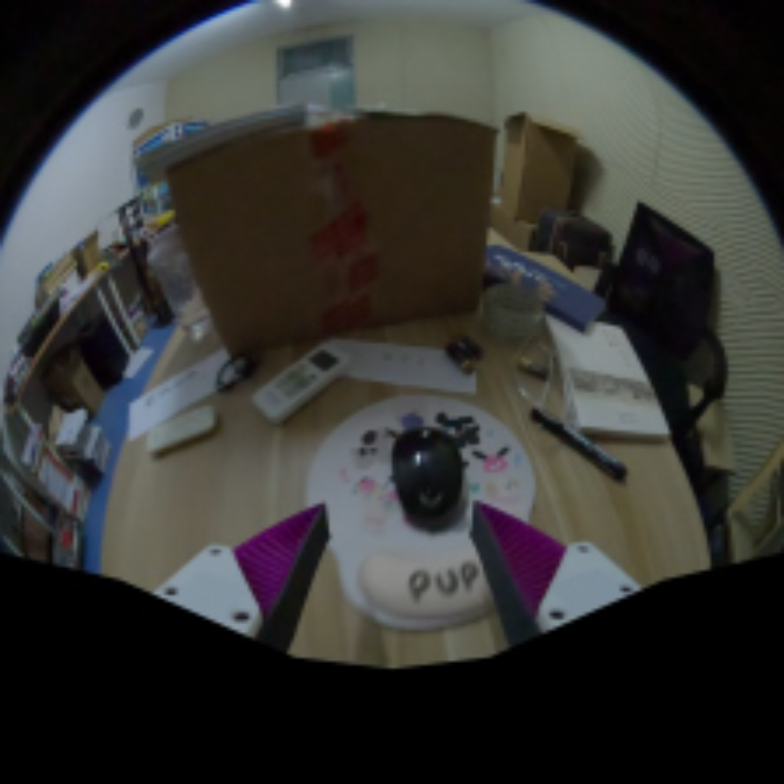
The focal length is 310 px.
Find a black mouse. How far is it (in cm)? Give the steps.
Location: (425, 460)
Edges: (393, 479), (460, 479)
Span in the image = 460 - 393 = 67 px
Physical span ≈ 5.8 cm
Distance = focal length * physical span / span in the image = 310 * 5.8 / 67 = 26.8 cm
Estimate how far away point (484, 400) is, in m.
0.366
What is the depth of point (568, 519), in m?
0.253
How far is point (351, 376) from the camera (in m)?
0.400
